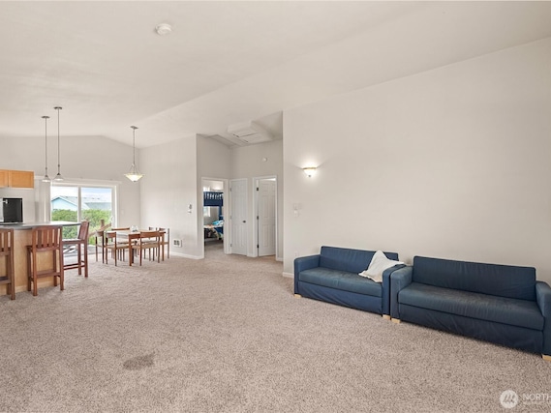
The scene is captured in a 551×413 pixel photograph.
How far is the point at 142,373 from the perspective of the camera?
2.47 m

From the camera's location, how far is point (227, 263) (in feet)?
23.0

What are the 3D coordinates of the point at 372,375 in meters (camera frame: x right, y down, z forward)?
(0.76, 1.32, 2.40)

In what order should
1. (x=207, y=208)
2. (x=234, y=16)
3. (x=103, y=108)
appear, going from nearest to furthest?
(x=234, y=16) < (x=103, y=108) < (x=207, y=208)

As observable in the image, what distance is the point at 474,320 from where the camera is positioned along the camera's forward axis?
9.64 feet

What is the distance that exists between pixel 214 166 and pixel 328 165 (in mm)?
3844

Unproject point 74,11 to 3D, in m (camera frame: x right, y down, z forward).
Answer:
(-1.71, -1.66, 2.64)

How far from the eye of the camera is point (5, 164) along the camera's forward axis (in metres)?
6.79

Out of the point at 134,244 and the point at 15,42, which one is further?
the point at 134,244

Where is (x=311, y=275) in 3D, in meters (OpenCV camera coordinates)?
(0.50, 0.96, 4.30)

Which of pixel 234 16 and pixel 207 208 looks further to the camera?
pixel 207 208

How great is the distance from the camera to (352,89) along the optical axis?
470 centimetres

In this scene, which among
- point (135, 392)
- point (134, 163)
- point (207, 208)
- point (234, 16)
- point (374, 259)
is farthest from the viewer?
point (207, 208)

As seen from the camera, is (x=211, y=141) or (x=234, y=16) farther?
(x=211, y=141)

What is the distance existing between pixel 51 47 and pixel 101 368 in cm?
316

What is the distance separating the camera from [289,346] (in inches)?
114

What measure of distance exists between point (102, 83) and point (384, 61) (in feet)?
12.5

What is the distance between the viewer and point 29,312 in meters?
3.91

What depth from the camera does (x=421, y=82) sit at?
13.4 feet

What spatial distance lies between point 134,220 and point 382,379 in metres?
8.22

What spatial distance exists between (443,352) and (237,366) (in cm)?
183

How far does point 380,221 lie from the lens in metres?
4.49

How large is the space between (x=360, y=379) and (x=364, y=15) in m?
3.27
